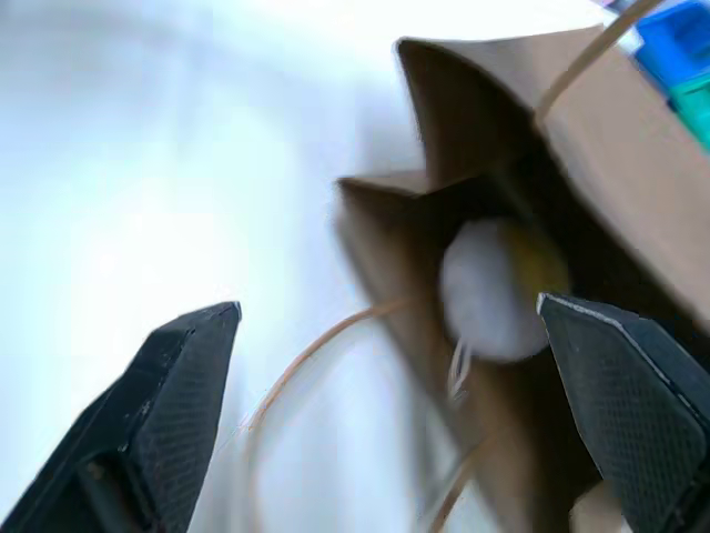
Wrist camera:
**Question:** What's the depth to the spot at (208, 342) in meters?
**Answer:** 0.082 meters.

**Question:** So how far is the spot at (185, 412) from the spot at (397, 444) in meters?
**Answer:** 0.117 meters.

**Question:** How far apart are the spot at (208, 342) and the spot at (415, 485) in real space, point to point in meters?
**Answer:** 0.117 meters.

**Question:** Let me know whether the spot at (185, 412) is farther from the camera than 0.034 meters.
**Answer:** Yes.

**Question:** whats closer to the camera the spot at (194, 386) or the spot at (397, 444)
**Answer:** The spot at (194, 386).

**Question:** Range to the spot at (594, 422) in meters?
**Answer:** 0.080 meters.

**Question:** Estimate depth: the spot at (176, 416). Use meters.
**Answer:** 0.068 meters.

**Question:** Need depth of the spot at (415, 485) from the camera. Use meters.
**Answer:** 0.163 meters.

